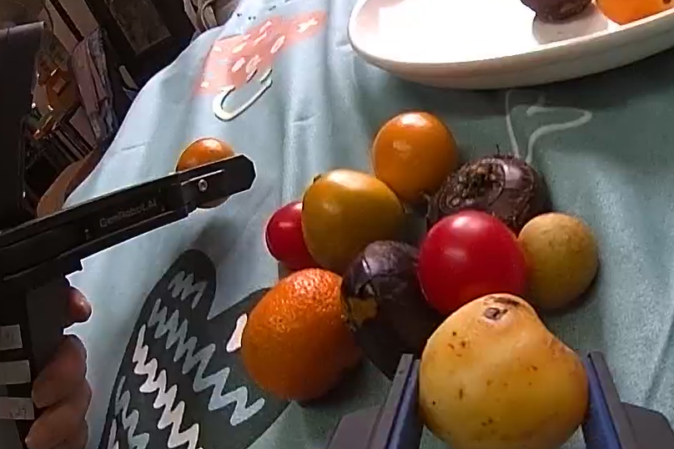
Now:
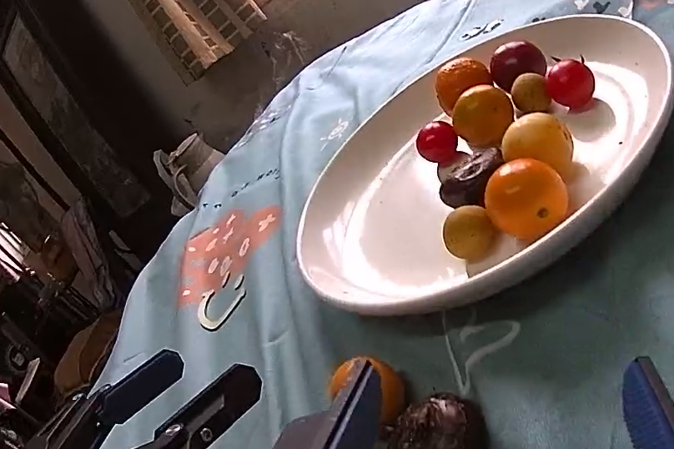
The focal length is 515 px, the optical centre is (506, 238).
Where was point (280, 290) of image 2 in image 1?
[315, 77]
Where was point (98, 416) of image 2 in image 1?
moved
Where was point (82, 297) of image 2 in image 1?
[79, 133]
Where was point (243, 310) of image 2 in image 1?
[268, 98]
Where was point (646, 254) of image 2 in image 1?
out of view
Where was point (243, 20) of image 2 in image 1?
out of view
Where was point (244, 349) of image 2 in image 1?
[263, 130]
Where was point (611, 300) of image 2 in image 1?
out of view
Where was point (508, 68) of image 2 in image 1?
out of view
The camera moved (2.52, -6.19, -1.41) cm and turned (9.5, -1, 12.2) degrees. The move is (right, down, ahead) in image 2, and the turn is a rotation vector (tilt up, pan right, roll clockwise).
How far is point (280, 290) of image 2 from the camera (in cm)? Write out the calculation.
Same point in image 1: (315, 77)
Lens distortion: too large to triangulate
Depth ≈ 34.0 cm
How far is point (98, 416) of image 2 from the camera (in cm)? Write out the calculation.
Same point in image 1: it moved, so can't triangulate
Depth ≈ 18.3 cm
